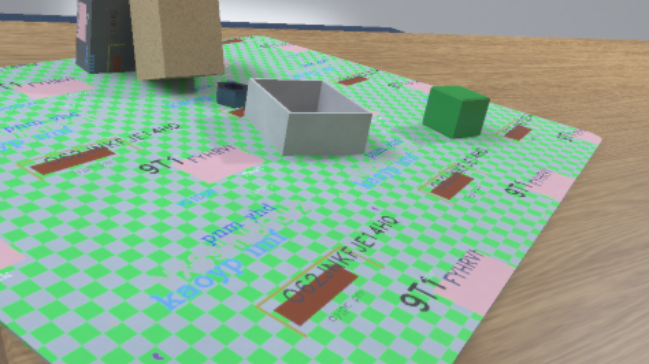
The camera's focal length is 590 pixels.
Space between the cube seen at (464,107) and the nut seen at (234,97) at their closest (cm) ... 15
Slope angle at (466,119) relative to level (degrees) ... 90
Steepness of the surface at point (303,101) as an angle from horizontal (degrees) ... 90
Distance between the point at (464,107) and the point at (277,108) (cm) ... 17
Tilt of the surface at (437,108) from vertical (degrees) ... 0
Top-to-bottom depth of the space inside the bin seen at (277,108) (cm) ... 3
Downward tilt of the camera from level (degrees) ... 24
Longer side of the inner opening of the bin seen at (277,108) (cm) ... 7
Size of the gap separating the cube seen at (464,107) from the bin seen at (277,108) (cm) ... 9
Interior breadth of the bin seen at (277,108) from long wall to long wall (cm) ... 6
